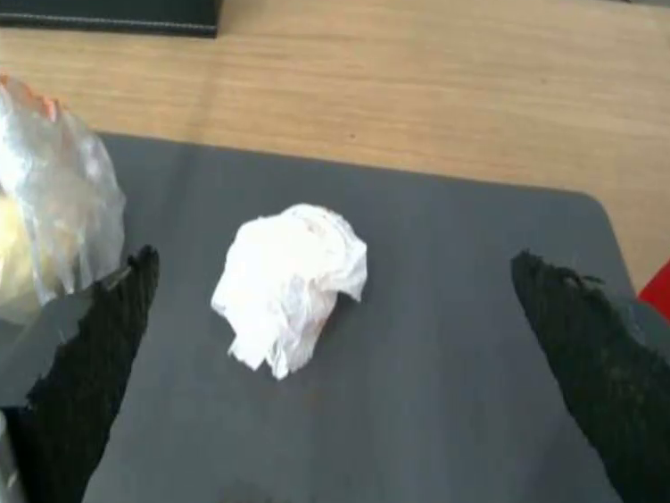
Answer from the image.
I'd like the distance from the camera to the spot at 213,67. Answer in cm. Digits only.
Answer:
36.5
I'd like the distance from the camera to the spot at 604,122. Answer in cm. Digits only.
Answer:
39.8
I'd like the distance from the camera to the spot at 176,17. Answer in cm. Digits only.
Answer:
37.7
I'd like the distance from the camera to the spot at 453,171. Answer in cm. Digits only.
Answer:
33.7
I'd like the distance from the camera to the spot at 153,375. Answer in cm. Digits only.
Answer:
22.5
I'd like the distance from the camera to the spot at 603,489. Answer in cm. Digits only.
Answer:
23.3
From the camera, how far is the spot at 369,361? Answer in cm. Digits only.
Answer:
25.0
